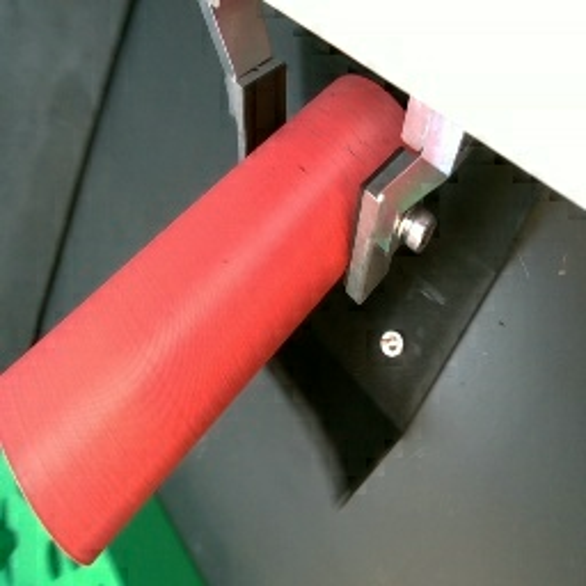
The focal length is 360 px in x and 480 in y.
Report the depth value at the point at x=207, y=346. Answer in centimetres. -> Around 11 cm.
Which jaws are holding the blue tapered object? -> The metal jaws, but the object is red.
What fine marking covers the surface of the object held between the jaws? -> Fine, closely spaced lines
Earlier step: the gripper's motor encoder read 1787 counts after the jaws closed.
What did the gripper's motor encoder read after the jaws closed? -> It read 1787 counts.
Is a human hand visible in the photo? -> No, there is no human hand in view.
